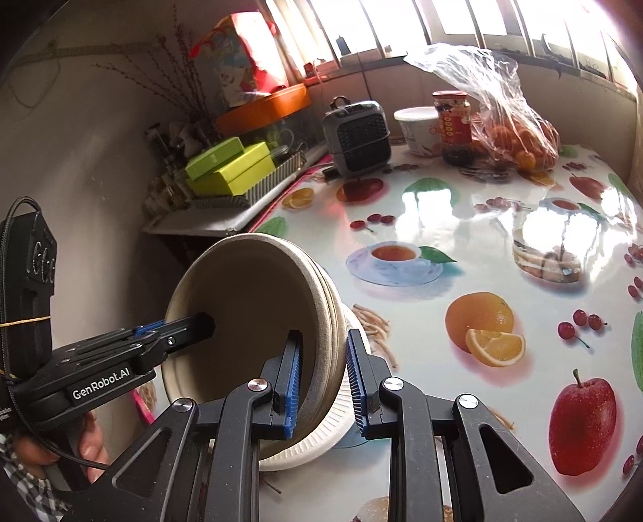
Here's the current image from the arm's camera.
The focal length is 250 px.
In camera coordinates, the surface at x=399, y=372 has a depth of 7.0 in.
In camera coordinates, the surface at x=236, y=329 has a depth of 6.3 in.
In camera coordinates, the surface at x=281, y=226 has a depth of 15.8 in.
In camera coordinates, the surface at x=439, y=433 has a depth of 2.5 in.
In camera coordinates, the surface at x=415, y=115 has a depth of 14.8 in.
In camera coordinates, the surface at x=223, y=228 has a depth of 19.8 in.
